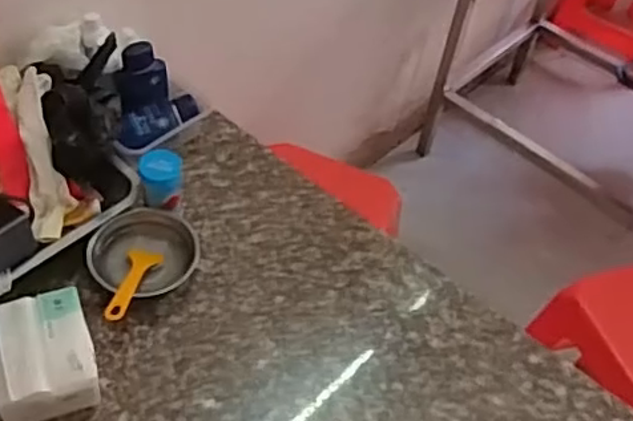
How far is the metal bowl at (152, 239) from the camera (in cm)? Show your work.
Endpoints: (85, 253), (199, 253)
True span ≈ 13.0 cm
Span in pixels = 199 - 85 = 114 px
Focal length ≈ 750 px
Depth = focal length · true span / span in pixels = 750 · 13.0 / 114 = 85.5 cm
